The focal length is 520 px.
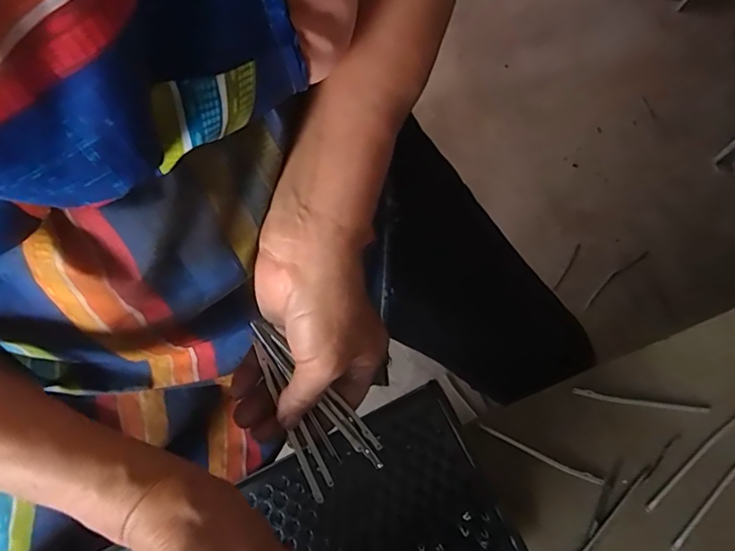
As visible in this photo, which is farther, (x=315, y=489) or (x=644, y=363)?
(x=644, y=363)

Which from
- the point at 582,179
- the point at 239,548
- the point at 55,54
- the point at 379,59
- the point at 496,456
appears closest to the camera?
the point at 55,54

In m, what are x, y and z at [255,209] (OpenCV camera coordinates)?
(-0.063, -0.037, 0.292)

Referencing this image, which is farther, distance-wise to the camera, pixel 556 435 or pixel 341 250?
pixel 556 435

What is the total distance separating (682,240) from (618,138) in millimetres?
232

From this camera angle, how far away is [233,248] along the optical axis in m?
0.29

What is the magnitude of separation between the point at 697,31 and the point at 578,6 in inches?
9.13

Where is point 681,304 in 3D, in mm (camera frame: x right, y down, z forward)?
(573, 53, 944)

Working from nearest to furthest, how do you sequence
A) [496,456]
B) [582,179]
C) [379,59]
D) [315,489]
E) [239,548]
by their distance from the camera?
[239,548] → [379,59] → [315,489] → [496,456] → [582,179]

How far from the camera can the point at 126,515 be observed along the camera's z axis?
0.866ft

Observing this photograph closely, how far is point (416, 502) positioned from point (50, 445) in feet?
0.70

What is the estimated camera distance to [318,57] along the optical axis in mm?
236

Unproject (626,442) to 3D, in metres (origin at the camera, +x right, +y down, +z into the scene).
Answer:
(0.208, 0.134, 0.416)

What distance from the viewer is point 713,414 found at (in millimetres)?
417

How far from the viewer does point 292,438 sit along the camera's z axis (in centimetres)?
32.0

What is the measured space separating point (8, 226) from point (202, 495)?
154 mm

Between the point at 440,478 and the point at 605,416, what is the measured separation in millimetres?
168

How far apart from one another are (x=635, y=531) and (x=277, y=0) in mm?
442

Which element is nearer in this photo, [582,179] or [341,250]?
[341,250]

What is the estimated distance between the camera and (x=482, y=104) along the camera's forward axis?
3.384 feet

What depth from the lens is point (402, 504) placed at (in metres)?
0.34

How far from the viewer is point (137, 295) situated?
277 mm

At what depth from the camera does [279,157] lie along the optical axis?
287 mm
